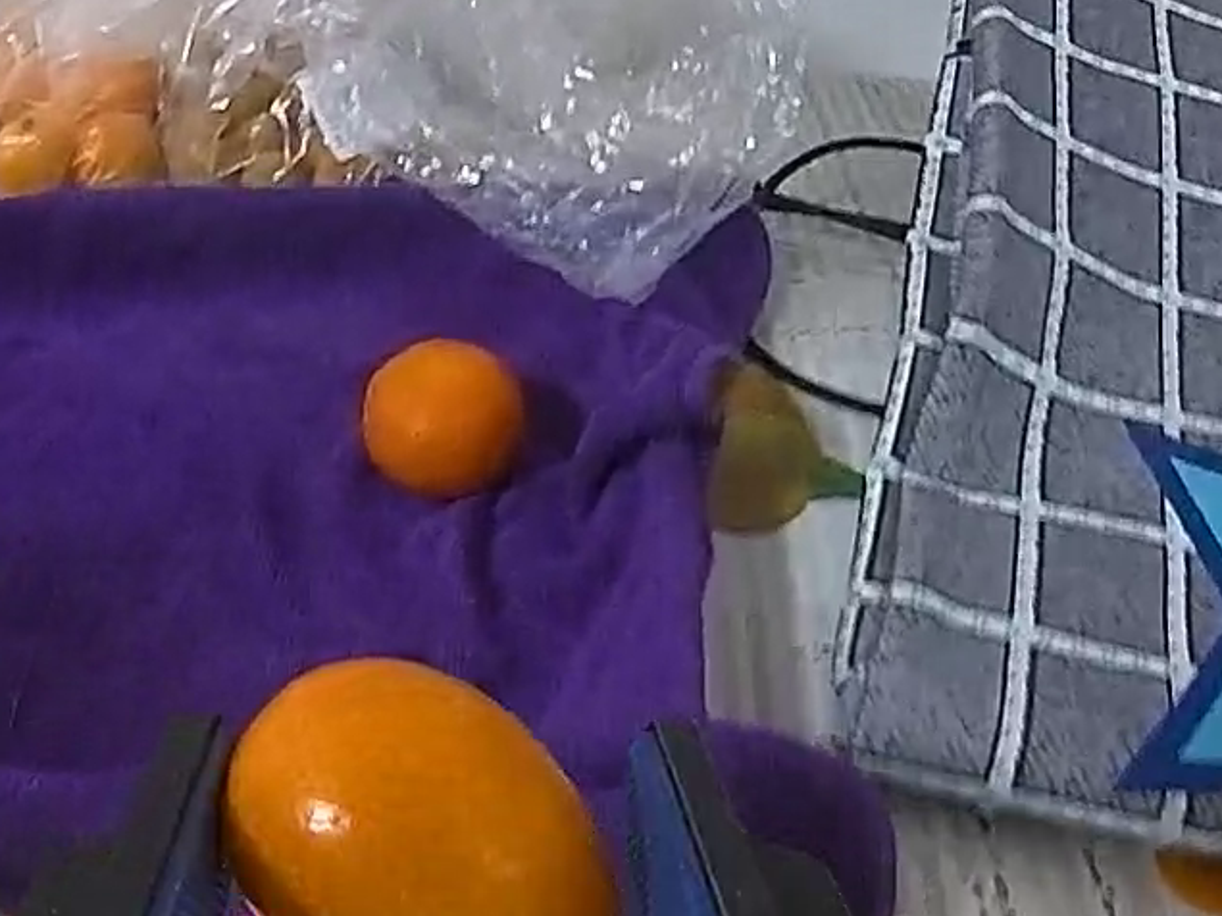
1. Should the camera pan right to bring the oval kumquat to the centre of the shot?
no
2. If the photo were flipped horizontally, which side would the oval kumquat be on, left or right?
right
